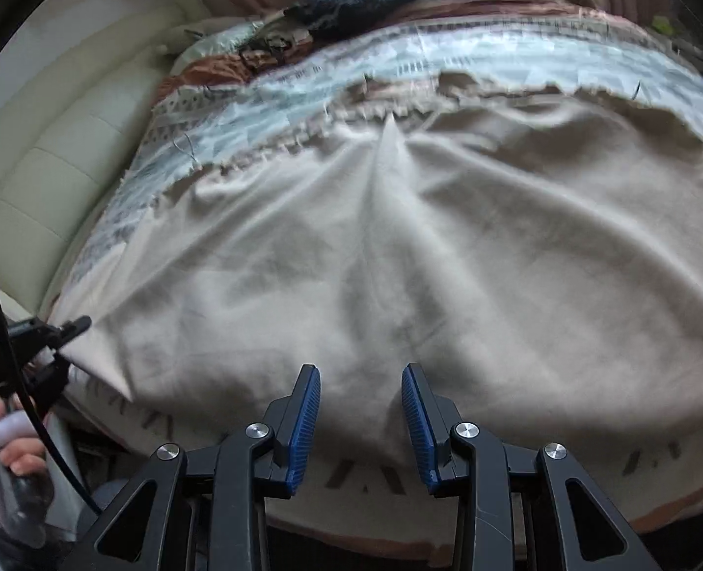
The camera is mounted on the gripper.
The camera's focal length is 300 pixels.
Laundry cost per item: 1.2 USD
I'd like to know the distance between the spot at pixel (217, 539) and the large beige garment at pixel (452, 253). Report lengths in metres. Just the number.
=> 0.161
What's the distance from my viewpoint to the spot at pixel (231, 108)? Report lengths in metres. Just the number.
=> 0.583
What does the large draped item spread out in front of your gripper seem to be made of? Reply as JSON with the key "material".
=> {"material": "fabric"}
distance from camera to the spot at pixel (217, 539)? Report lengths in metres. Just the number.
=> 0.040
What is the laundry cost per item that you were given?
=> 1.2 USD
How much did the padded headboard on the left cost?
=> Can't tell from the photo.
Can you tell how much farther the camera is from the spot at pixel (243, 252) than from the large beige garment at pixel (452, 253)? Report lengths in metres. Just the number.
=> 0.071
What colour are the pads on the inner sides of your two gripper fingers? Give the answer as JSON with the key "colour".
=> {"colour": "blue"}
